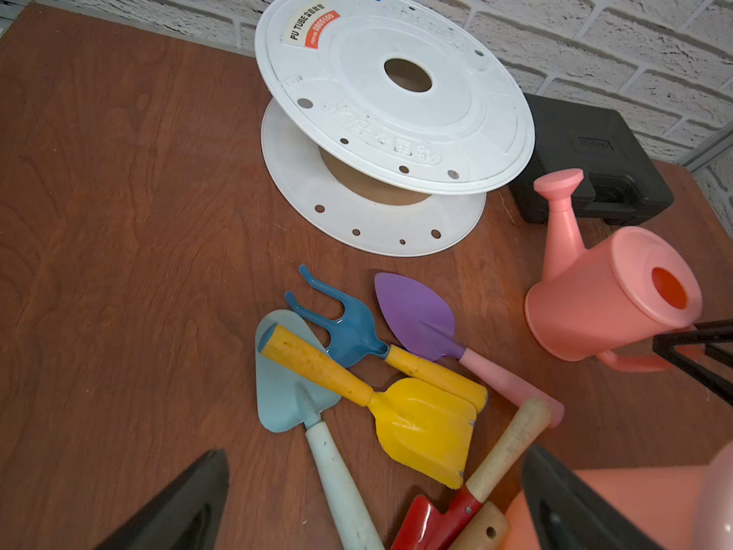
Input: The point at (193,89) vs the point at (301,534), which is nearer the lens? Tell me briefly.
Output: Pretty sure it's the point at (301,534).
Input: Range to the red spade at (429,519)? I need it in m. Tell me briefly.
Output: 0.22 meters.
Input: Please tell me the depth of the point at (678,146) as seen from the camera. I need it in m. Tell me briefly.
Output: Around 0.61 meters.
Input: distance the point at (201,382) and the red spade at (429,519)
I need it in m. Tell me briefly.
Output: My estimate is 0.20 meters.
